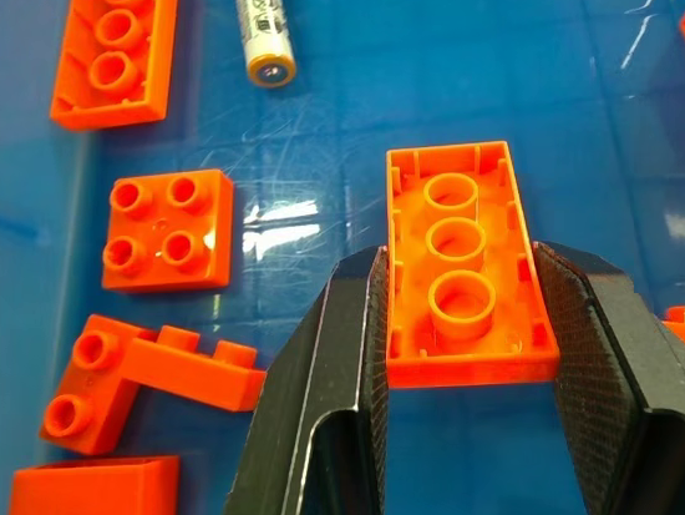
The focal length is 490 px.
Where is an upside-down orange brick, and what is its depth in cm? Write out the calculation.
Position in the image: (465, 264)
Opposite edges: (388, 267), (534, 261)
Apparent size = √((534 − 388)² + (267 − 261)²) = 146 px
Actual size ≈ 2.9 cm
Distance = focal length × actual size / apparent size = 490 × 2.9 / 146 = 9.7 cm
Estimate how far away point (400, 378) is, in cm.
8.9
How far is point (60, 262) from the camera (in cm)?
13.7
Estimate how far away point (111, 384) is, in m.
0.12
